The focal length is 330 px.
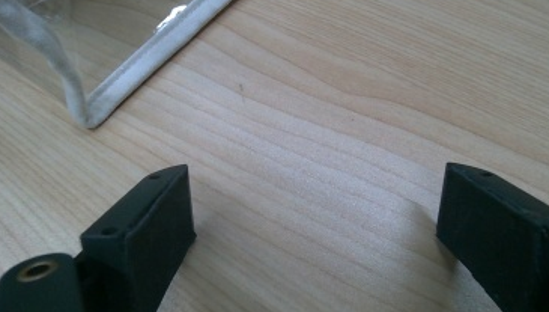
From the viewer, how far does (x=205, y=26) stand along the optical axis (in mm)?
151

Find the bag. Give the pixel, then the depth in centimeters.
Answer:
(106, 103), 12.8 centimeters

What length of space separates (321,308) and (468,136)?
0.082m

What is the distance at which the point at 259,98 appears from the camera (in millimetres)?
129

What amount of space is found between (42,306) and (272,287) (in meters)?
0.060

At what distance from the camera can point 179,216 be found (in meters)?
0.081

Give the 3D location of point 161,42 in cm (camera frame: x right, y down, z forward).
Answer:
(-4.8, -4.8, 14.1)

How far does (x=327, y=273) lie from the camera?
0.315 ft

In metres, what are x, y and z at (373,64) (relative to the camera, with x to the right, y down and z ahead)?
(0.042, -0.039, 0.137)

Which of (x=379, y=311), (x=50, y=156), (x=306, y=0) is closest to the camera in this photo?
(x=379, y=311)

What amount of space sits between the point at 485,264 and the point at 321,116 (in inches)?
2.85

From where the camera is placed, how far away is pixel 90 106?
127mm

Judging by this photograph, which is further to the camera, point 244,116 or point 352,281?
point 244,116

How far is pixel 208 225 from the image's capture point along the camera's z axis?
105 mm

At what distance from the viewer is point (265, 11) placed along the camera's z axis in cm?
15.6

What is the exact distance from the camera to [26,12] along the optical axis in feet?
0.316

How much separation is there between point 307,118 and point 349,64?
3.4 cm

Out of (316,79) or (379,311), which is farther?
(316,79)
